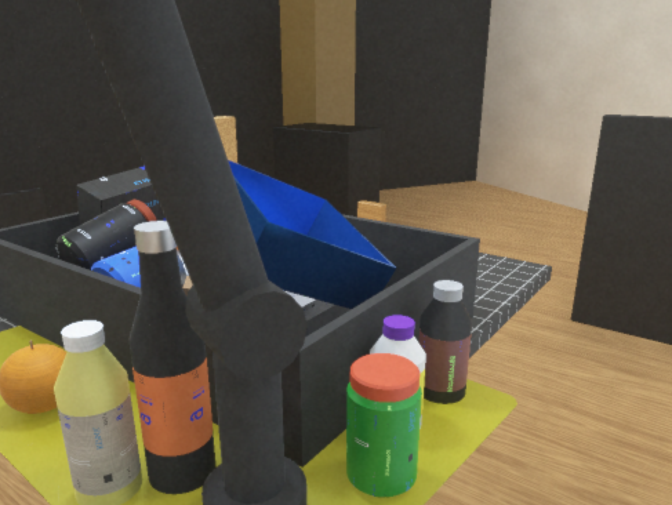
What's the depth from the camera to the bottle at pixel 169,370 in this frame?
43.8 cm.
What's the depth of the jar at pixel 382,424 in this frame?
44.2 cm.
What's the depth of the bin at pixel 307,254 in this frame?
60.2 cm.
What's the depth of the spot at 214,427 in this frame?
56.5 cm.
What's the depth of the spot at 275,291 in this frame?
36.3 cm.
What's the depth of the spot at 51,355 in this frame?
57.7 cm.
